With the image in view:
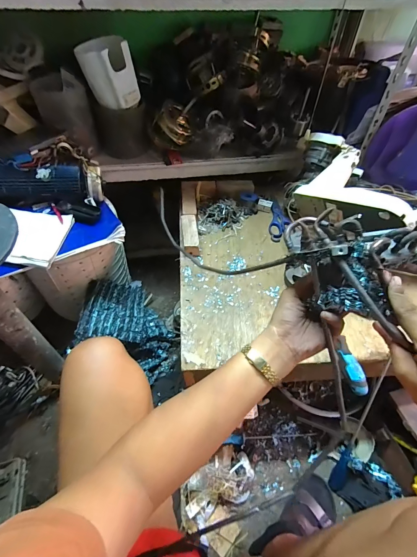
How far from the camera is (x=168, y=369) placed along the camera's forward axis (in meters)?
0.89

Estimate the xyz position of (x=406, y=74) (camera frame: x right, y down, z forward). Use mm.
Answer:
(744, -763, 1057)

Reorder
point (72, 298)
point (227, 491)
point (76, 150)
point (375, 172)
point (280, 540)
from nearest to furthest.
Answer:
1. point (280, 540)
2. point (227, 491)
3. point (76, 150)
4. point (72, 298)
5. point (375, 172)

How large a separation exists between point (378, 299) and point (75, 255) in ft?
2.16

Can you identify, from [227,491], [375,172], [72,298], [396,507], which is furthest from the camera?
[375,172]

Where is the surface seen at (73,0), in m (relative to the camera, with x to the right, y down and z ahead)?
(-0.263, -0.539, 0.547)

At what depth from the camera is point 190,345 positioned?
0.58m

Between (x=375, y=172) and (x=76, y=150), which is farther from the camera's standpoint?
(x=375, y=172)

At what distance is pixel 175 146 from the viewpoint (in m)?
0.86

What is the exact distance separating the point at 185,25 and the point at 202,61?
135 mm

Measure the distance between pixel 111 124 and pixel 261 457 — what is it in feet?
3.27

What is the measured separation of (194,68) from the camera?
33.72 inches

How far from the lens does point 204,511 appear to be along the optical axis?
0.66 metres

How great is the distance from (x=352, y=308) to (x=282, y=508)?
2.112ft

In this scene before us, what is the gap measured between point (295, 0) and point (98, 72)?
0.47 meters

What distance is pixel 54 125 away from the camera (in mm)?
771

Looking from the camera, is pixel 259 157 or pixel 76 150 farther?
pixel 259 157

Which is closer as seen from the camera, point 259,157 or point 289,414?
point 289,414

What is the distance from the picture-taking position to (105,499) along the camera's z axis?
238 mm

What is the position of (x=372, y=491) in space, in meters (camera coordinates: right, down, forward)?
(0.388, 0.504, 0.668)

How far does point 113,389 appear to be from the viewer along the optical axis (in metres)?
0.46

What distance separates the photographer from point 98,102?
29.71 inches

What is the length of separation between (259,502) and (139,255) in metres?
0.86
